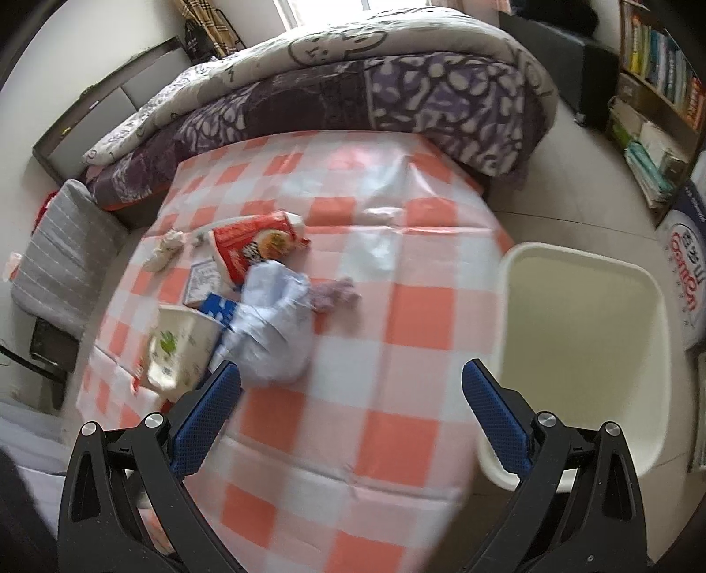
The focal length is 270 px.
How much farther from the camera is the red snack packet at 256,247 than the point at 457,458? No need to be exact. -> 4 inches
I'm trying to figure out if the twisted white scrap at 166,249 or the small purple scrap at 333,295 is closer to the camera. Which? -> The small purple scrap
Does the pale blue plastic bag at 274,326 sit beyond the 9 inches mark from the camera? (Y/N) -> N
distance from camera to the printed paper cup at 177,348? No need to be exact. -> 8 inches
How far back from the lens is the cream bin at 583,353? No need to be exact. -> 9 inches
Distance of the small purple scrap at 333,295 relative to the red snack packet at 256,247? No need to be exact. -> 4 inches
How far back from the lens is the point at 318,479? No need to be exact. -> 7 inches
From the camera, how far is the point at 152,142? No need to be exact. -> 24 inches
